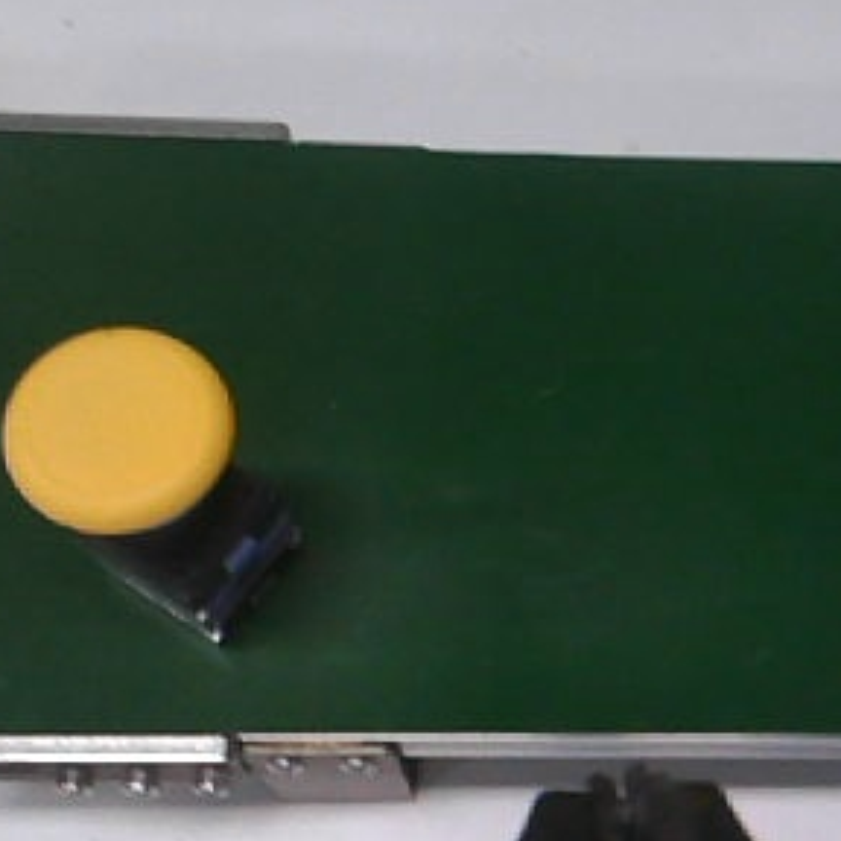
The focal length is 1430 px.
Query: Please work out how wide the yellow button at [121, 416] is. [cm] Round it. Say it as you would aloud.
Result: four centimetres
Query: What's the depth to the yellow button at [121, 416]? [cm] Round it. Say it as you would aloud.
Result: twenty-six centimetres
